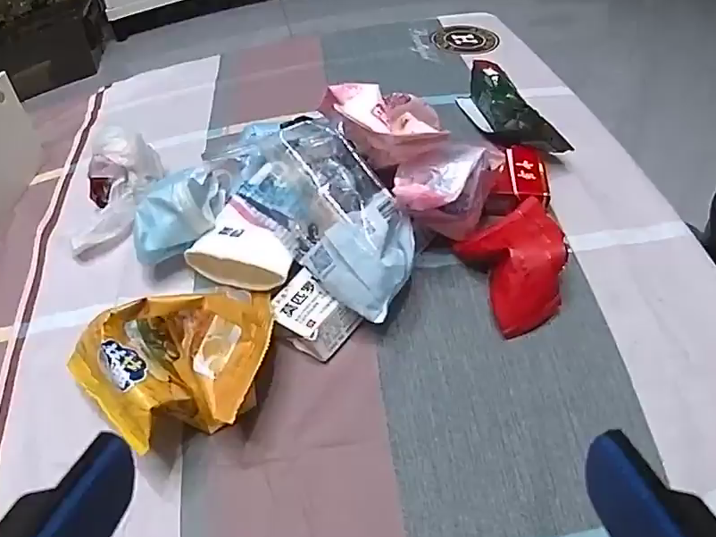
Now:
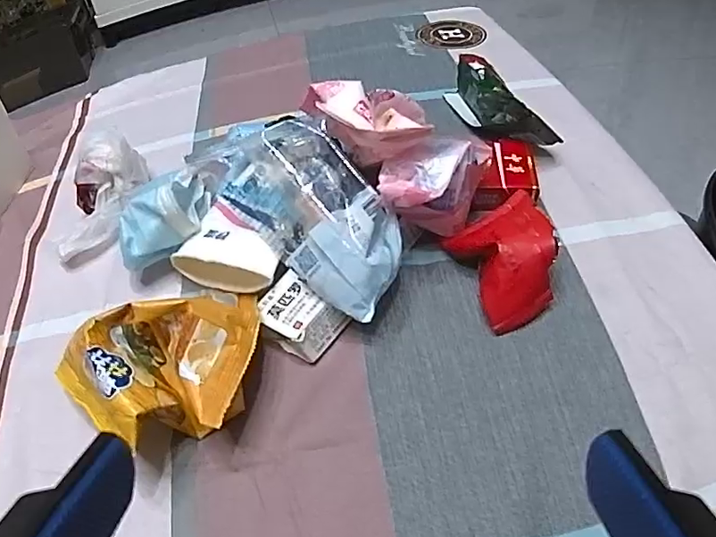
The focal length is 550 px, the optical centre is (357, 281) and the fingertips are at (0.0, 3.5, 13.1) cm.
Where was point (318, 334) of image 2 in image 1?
[331, 333]
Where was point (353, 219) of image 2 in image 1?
[368, 221]
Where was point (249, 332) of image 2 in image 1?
[263, 330]
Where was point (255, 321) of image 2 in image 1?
[269, 318]
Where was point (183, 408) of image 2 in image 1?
[196, 403]
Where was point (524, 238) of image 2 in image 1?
[535, 244]
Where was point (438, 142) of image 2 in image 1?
[454, 147]
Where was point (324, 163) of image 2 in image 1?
[340, 165]
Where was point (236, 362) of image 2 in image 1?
[250, 359]
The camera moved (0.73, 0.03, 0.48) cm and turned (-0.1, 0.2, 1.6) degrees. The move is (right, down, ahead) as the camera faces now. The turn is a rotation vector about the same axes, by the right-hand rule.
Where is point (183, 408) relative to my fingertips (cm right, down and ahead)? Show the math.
Same point in image 1: (196, 403)
Lens distortion: too large to triangulate
Depth by eye ≈ 28.4 cm
Right of the camera ≈ -9.5 cm
Down from the camera ≈ 6.9 cm
Offset = (right, down, depth) - fingertips = (-9.5, 6.9, 28.4) - (0.0, 3.5, 13.1) = (-9.5, 3.4, 15.3) cm
Would closing now pinch that exact spot? no
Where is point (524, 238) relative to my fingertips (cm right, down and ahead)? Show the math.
Same point in image 1: (535, 244)
Lens distortion: small
Corrected for the turn = (535, 244) rotated by (0.1, -0.2, -1.6) degrees = (532, 238)
Disparity in x = 532 - 524 = 8 px, too small to triangulate
Depth by eye ≈ 32.8 cm
Right of the camera ≈ 10.3 cm
Down from the camera ≈ -2.7 cm
Offset = (right, down, depth) - fingertips = (10.3, -2.7, 32.8) - (0.0, 3.5, 13.1) = (10.3, -6.2, 19.7) cm
Would closing now pinch that exact spot? no
